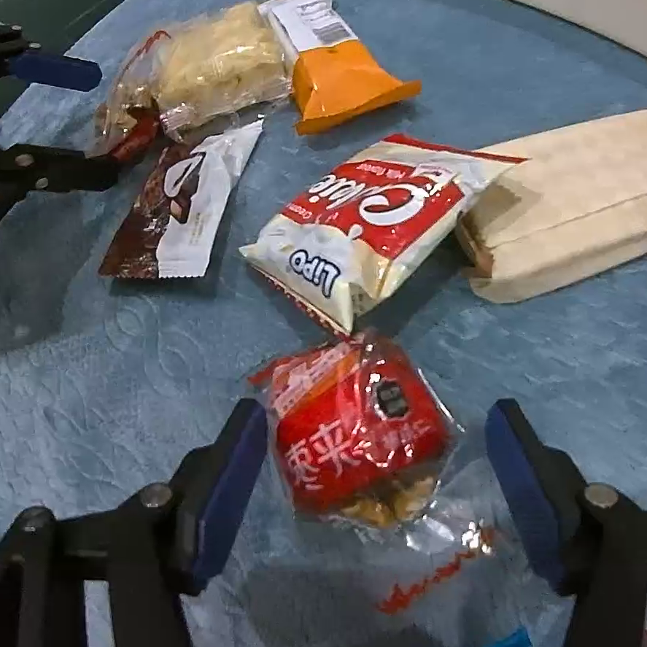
Prompt: Locate a beige pack and estimate the distance from the camera (mm).
Response: column 594, row 204, 136 millimetres

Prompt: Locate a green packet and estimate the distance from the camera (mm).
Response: Not in this picture.

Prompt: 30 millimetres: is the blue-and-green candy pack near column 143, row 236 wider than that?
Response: Blue-and-green candy pack not found.

Prompt: How broad is the red snack packet near column 361, row 438?
Response: ~43 millimetres.

Prompt: Find the blue cloth. Give the pixel, then the depth in mm.
Response: column 631, row 372, 125 millimetres

